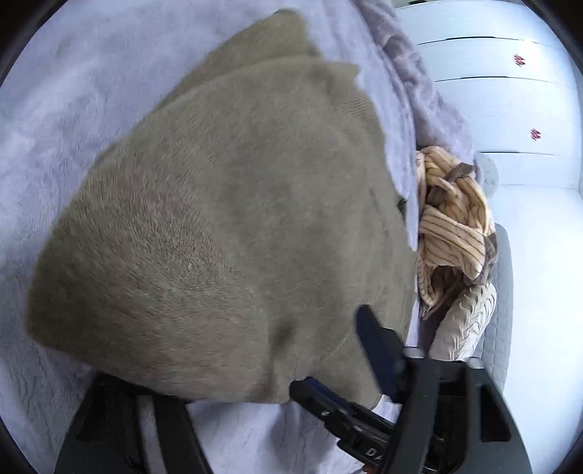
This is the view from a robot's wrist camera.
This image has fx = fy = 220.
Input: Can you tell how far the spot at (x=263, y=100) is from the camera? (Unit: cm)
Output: Looks like 10.4 cm.
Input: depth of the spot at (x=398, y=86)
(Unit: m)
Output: About 0.364 m from the camera.
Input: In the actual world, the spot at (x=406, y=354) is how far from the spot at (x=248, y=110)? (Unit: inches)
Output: roughly 5.2 in
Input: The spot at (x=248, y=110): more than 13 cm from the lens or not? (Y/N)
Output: N.
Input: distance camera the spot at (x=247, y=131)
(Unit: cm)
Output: Approximately 10.0 cm.
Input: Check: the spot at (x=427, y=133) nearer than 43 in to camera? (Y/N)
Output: Y.
